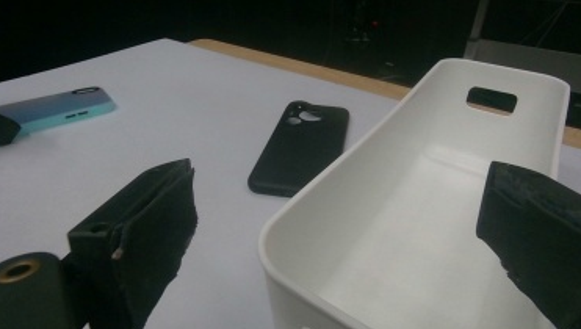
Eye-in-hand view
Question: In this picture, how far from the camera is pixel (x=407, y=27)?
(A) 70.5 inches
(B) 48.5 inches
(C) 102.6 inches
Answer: (A) 70.5 inches

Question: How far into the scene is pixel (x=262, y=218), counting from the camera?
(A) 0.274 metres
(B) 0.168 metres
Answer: (A) 0.274 metres

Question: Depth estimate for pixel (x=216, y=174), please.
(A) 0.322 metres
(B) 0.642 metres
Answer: (A) 0.322 metres

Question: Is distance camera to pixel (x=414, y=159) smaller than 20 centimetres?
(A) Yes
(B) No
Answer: (B) No

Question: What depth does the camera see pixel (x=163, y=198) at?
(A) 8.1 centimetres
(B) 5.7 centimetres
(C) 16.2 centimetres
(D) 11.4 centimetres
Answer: (A) 8.1 centimetres

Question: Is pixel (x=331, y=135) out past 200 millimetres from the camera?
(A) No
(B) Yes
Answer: (B) Yes

